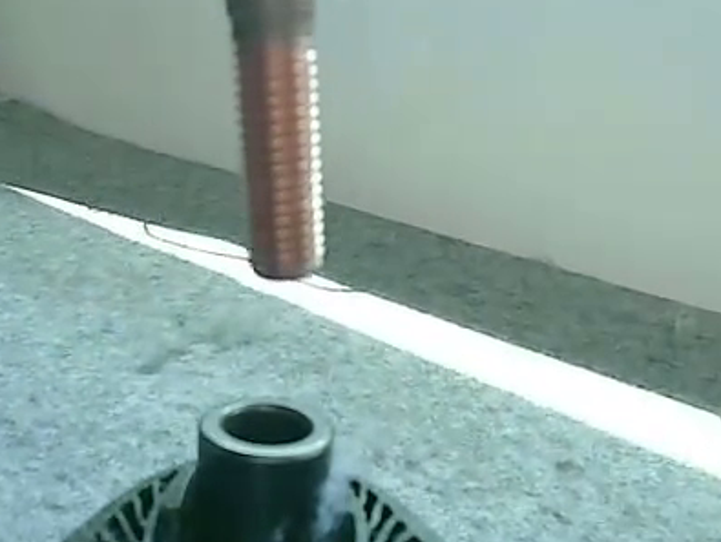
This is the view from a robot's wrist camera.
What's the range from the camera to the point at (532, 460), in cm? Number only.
33.9
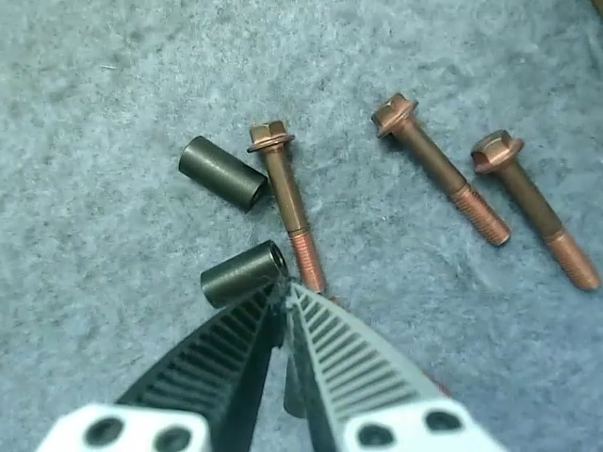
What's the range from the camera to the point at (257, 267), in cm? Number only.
17.5
